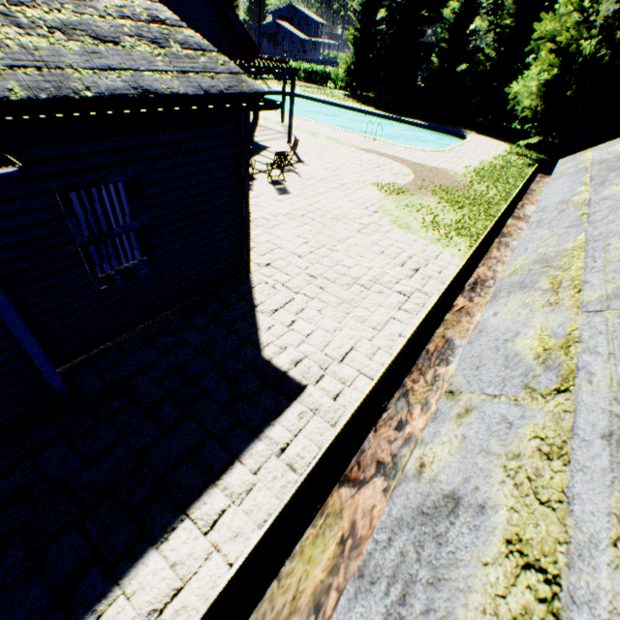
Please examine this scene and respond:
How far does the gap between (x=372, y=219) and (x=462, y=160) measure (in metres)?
11.8

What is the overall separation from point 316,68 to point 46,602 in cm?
4994

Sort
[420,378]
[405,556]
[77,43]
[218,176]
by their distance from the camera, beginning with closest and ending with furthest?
[405,556], [420,378], [77,43], [218,176]

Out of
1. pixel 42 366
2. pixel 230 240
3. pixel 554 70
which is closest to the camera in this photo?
pixel 42 366

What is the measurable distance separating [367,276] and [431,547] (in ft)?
23.9

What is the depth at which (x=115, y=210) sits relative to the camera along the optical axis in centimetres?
463

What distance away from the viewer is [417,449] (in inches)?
30.0

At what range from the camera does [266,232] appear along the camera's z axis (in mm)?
8734

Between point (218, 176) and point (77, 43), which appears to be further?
point (218, 176)

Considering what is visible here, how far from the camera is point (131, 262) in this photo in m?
5.23

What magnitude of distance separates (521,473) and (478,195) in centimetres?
1543

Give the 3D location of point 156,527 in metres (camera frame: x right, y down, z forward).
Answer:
(-1.68, 2.38, 3.40)

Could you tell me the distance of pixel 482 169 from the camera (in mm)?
16844

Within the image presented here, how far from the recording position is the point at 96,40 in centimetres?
356

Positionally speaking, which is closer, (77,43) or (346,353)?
(77,43)

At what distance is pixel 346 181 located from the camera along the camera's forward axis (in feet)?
42.1

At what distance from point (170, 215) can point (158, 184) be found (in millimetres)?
522

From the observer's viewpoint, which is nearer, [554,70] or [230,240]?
[230,240]

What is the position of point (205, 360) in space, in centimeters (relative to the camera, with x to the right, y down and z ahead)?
(-173, 85, 516)

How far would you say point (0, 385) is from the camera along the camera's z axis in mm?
3619

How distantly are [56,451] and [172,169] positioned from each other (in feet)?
13.5

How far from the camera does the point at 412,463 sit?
73cm

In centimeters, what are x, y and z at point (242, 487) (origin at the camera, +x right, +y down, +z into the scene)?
(-82, 217, 379)
